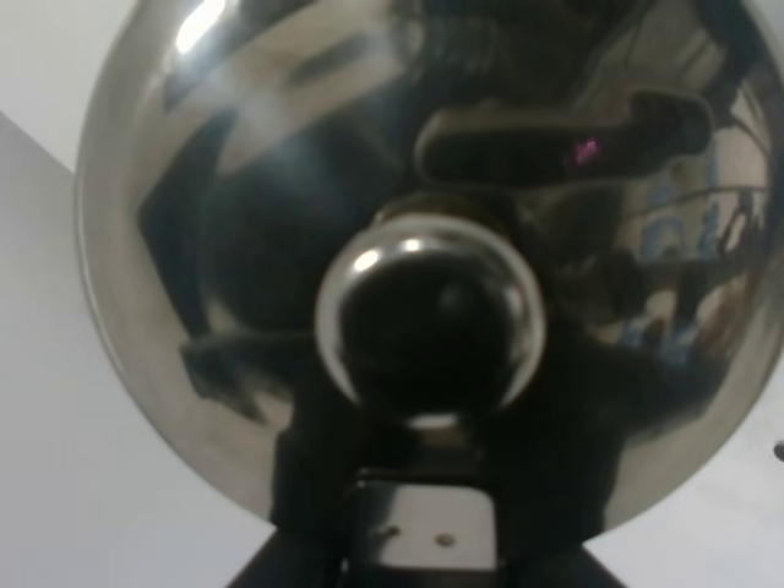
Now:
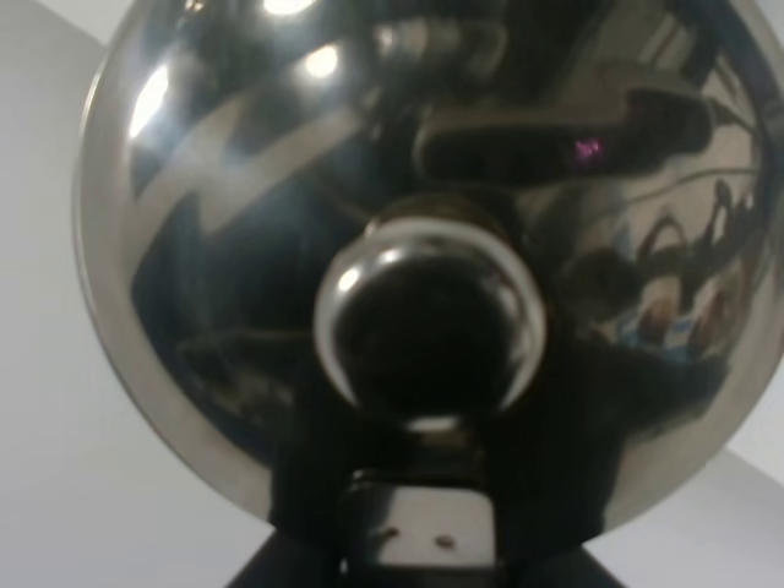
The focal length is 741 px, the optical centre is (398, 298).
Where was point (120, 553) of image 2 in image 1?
out of view
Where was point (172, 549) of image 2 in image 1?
out of view
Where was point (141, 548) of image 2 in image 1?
out of view
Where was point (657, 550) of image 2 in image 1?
out of view
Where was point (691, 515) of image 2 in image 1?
out of view
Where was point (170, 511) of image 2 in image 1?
out of view
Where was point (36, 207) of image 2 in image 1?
out of view
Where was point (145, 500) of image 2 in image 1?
out of view
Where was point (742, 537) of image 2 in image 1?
out of view
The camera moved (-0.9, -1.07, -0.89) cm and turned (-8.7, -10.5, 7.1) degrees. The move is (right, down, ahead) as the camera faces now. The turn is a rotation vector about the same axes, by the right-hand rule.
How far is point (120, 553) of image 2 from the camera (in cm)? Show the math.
Same point in image 1: out of view, so can't triangulate
Depth by eye ≈ 39.5 cm
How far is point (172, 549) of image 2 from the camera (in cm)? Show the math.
Same point in image 1: out of view, so can't triangulate
Depth by eye ≈ 40.2 cm
